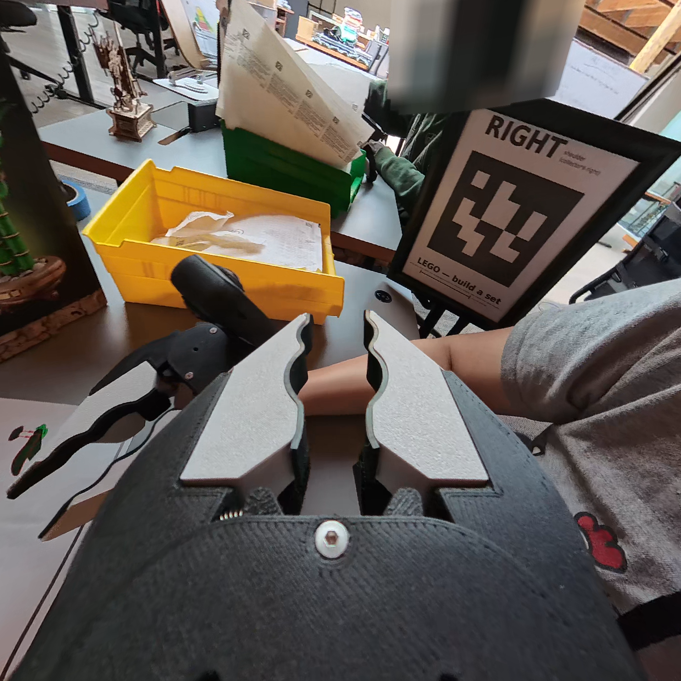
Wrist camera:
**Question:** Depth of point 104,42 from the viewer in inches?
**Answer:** 21 inches

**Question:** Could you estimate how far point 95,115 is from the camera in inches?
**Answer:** 26 inches

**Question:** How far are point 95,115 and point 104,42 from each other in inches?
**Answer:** 7 inches

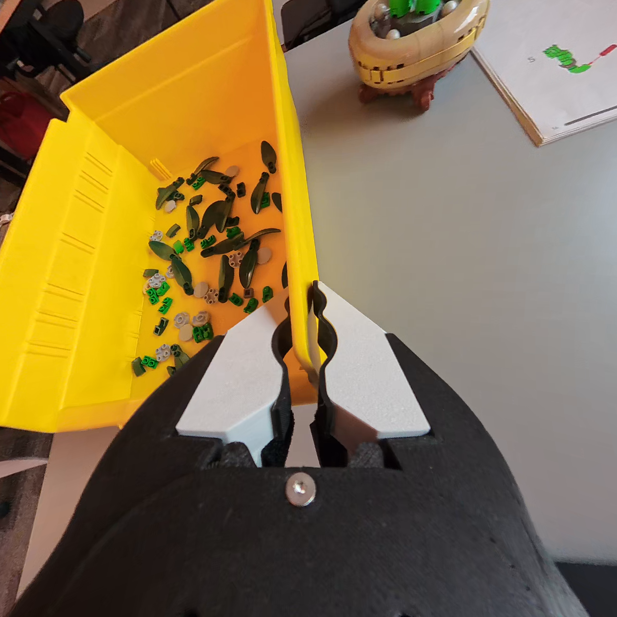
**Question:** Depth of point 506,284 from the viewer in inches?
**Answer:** 6 inches

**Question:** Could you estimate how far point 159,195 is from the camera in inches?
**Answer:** 12 inches

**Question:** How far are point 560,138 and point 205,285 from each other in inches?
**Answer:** 12 inches

